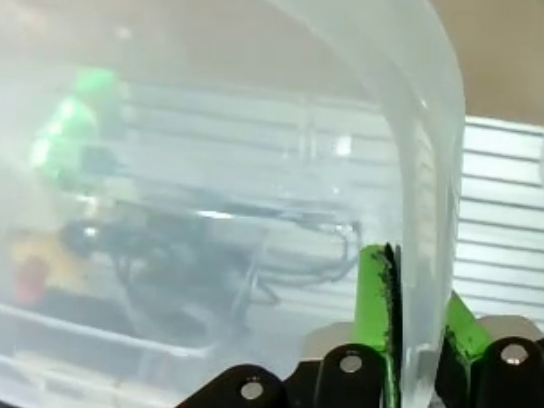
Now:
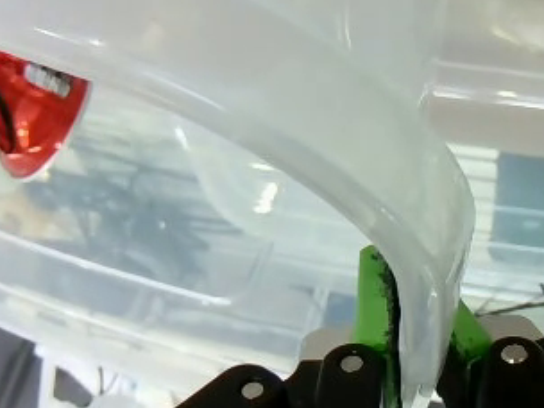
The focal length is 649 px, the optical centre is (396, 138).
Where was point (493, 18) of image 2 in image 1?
out of view
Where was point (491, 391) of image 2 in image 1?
on the gripper
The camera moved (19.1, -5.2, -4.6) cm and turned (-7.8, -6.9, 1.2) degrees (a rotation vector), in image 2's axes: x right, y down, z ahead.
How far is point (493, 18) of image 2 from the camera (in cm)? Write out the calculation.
In image 1: out of view, so can't triangulate
Estimated depth ≈ 32.7 cm
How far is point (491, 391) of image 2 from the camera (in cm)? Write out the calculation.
In image 1: it moves with the camera, so can't triangulate
Estimated depth ≈ 10.0 cm
